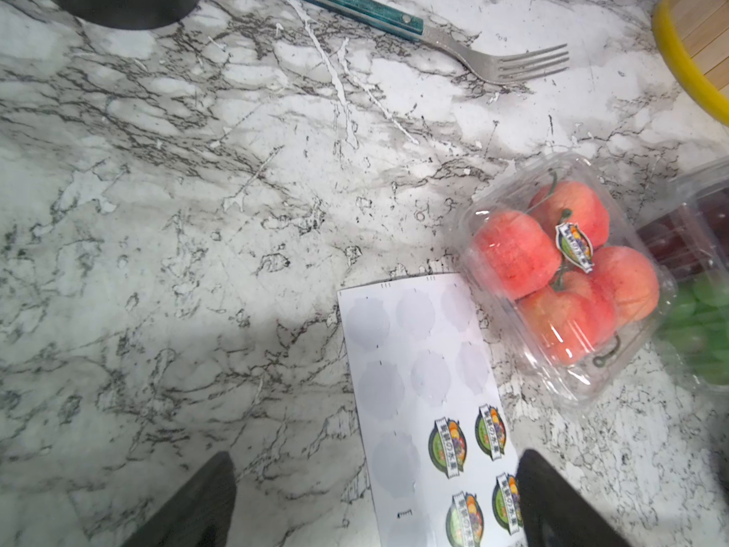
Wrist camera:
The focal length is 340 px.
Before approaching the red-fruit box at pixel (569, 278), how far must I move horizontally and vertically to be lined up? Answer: 9.0 cm to the right; 1.6 cm up
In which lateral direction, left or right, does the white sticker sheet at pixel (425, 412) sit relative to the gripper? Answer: right
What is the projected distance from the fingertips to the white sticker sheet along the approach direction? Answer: approx. 5.2 cm
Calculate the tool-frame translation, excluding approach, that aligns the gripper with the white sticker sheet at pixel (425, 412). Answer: 2.5 cm to the right; 3.7 cm down
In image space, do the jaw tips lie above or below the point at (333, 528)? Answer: above
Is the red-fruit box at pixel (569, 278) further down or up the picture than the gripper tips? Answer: up
